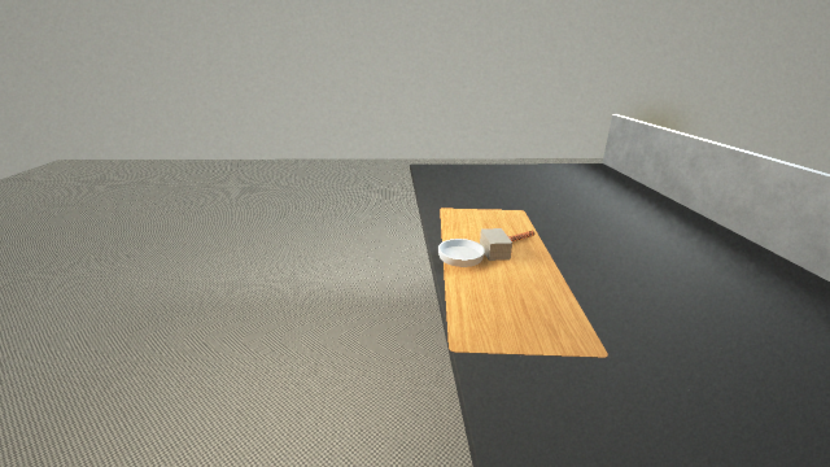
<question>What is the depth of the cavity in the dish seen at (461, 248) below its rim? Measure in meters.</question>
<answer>0.02</answer>
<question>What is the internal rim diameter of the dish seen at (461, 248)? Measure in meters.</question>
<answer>0.11</answer>
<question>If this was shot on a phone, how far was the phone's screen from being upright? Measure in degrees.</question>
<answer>25</answer>
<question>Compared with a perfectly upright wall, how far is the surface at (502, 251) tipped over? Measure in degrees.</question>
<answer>0</answer>
